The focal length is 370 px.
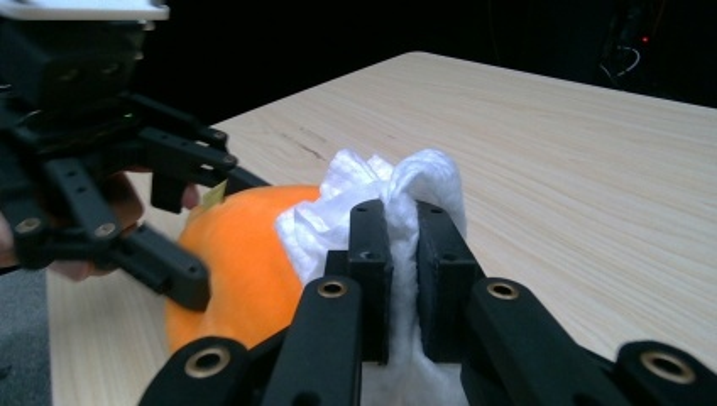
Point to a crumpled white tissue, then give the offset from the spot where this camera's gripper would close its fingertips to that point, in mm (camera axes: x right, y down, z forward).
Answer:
[398,203], offset (1, -6, -19)

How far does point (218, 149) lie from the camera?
8.08 inches

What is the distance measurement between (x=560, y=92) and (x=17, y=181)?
0.519 m

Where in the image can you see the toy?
(240,254)

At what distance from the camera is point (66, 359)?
0.234 meters

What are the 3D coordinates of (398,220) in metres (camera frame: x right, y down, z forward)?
(0.010, 0.004, 0.092)

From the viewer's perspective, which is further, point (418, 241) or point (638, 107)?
point (638, 107)

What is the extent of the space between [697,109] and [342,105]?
1.320 ft

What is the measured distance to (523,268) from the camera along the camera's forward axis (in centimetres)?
24.8

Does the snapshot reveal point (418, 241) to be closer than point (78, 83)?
Yes

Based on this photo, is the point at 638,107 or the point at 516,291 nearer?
the point at 516,291

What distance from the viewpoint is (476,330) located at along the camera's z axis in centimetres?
6.5

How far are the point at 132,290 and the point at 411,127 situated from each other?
321 mm

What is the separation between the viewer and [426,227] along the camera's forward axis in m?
0.085

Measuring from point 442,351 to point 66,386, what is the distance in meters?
0.252

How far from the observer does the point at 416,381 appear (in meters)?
0.078

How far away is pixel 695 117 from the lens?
372 mm

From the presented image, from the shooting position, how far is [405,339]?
0.080 metres

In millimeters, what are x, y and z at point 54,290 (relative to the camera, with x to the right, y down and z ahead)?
(-238, 69, 287)
